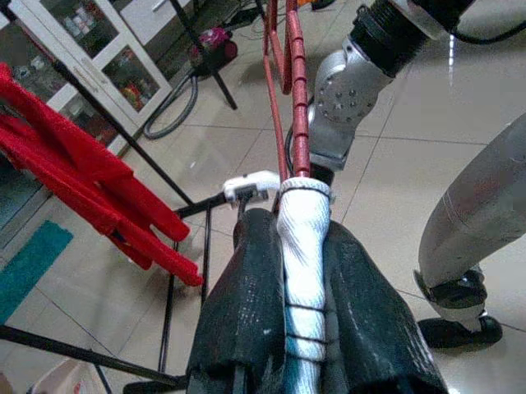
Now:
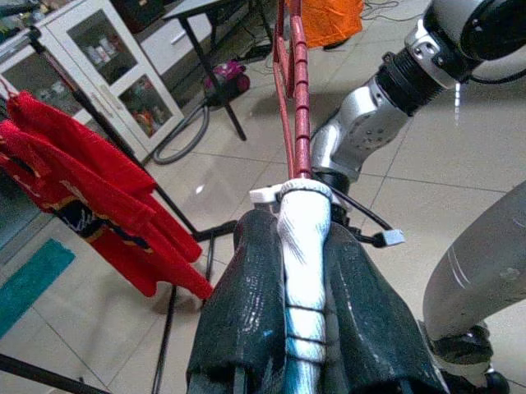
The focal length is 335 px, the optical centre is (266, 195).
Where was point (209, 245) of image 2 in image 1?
[205, 215]
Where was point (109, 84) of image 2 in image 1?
[91, 57]
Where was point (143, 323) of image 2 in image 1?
[145, 297]
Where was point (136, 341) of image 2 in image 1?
[140, 313]
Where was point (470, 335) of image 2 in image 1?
[465, 279]
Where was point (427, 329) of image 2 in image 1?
[424, 278]
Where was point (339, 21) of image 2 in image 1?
out of view
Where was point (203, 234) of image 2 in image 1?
[199, 205]
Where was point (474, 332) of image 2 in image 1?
[469, 277]
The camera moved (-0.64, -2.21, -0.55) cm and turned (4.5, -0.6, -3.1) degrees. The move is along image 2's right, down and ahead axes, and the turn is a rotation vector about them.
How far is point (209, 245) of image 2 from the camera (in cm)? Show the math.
Same point in image 1: (205, 215)
Lens distortion: small
Without the rotation = (205, 215) rotated by (-4.5, 0.6, 3.1) degrees = (206, 238)
Shift in y = 238 - 245 = -7 px, too small to triangulate
Estimated depth ~ 123.5 cm
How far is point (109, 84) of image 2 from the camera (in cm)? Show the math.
Same point in image 1: (91, 57)
Lens distortion: small
Without the rotation = (91, 57) rotated by (-4.5, 0.6, 3.1) degrees = (107, 79)
Shift in y = 79 - 84 = -5 px, too small to triangulate
Estimated depth ~ 158.8 cm
